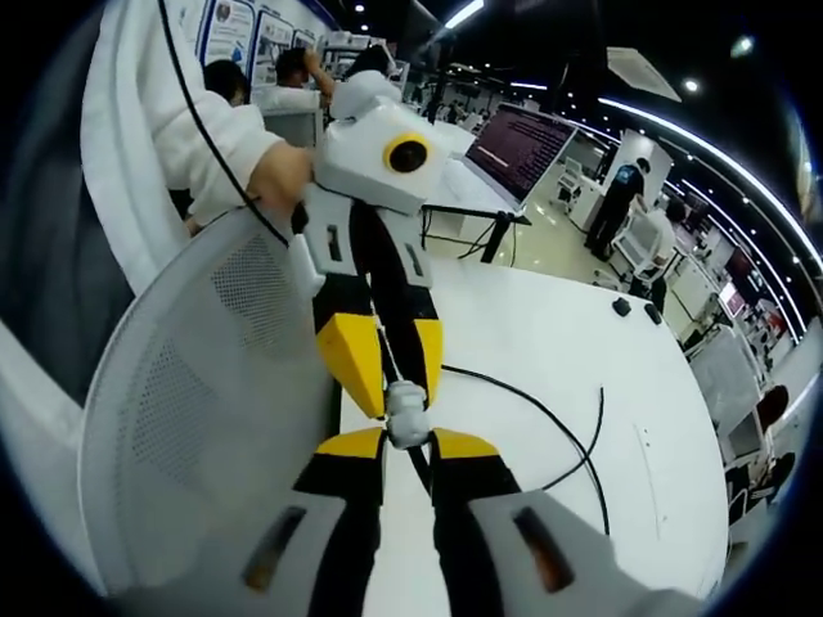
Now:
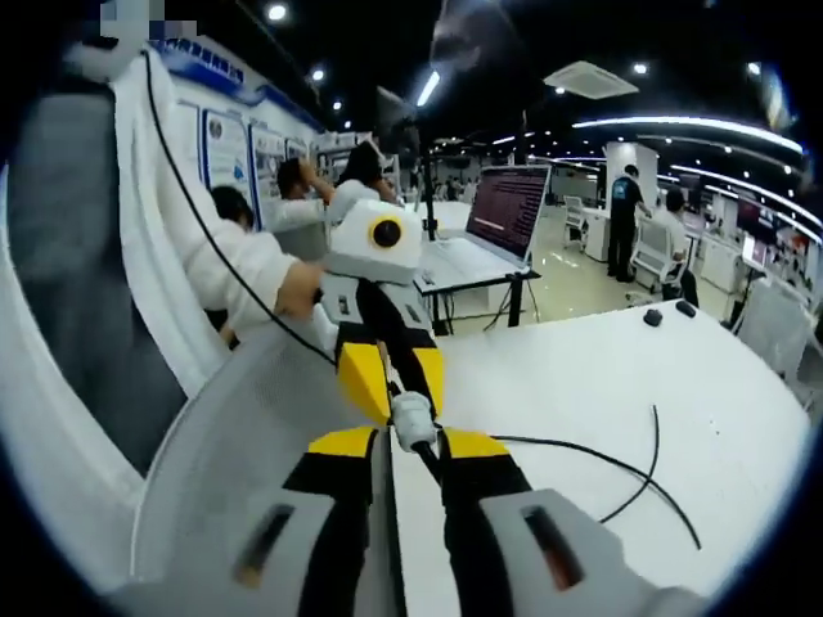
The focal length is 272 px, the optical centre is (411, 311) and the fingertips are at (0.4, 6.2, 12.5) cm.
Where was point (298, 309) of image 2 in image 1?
[273, 201]
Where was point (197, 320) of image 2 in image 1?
[157, 199]
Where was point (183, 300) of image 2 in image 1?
[144, 174]
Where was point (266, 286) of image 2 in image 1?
[241, 161]
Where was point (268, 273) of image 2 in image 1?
[245, 148]
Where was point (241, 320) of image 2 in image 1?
[207, 201]
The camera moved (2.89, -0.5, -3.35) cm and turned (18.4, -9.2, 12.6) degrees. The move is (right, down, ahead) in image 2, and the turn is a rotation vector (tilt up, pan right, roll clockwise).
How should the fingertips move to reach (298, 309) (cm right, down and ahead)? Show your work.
Match in image 1: (273, 201)
Lens distortion: too large to triangulate
Depth by eye: about 28.1 cm
Right of the camera: about -12.4 cm
Down from the camera: about -0.3 cm
From the fingertips = (right, down, depth) - fingertips = (-12.4, -0.3, 28.1) - (0.4, 6.2, 12.5) = (-12.8, -6.5, 15.6) cm
Between the fingers? no
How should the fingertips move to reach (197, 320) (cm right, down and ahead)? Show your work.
Match in image 1: (157, 199)
Lens distortion: too large to triangulate
Depth by eye: about 20.8 cm
Right of the camera: about -21.2 cm
Down from the camera: about 0.9 cm
From the fingertips = (right, down, depth) - fingertips = (-21.2, 0.9, 20.8) - (0.4, 6.2, 12.5) = (-21.6, -5.3, 8.3) cm
Between the fingers? no
